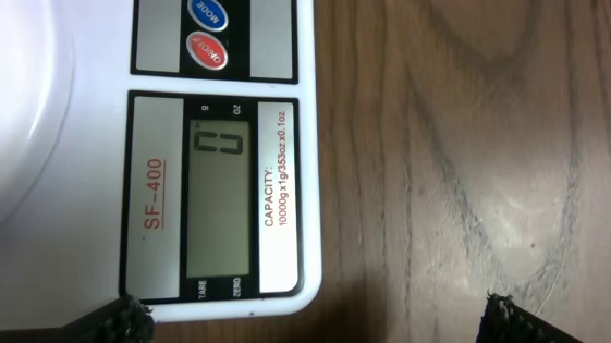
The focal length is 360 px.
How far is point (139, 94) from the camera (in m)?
0.117
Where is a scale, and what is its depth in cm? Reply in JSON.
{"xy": [144, 199], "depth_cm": 11.2}
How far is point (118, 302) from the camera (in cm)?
8.7
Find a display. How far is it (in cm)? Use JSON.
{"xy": [219, 221], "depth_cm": 11.5}
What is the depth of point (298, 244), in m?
0.119
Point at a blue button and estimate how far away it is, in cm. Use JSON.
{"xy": [214, 17], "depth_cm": 12.7}
